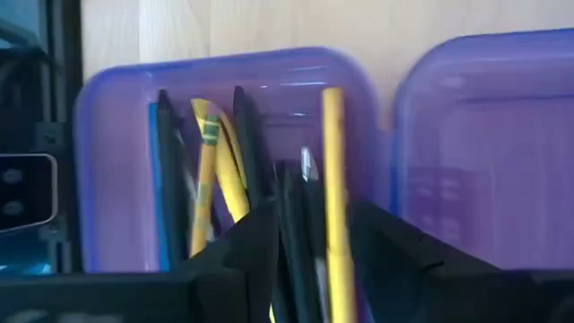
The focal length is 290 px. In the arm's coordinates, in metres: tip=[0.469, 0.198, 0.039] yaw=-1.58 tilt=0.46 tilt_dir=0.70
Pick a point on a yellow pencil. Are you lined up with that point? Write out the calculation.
Yellow pencil: at (334, 179)
Where the gripper would land: (325, 201)
Offset right in the picture ≈ 0.004 m
Offset up in the picture ≈ 0.010 m
Picture right, in the arm's axes = (cos(yaw), sin(yaw)) = (cos(-1.58), sin(-1.58)) = (-0.009, -1.000)
Picture up, in the arm's axes = (-sin(yaw), cos(yaw)) = (1.000, -0.009)
Move = offset right * picture right + offset up * picture up = 0.004 * (-0.009, -1.000) + 0.010 * (1.000, -0.009) = (0.010, -0.004) m
Goal = tip + move = (0.469, 0.198) + (0.010, -0.004) = (0.479, 0.194) m
Distance to move = sqrt(0.010^2 + (-0.004)^2) = 0.011 m
Lined up (within 0.02 m)? 0.011 < 0.02, so yes
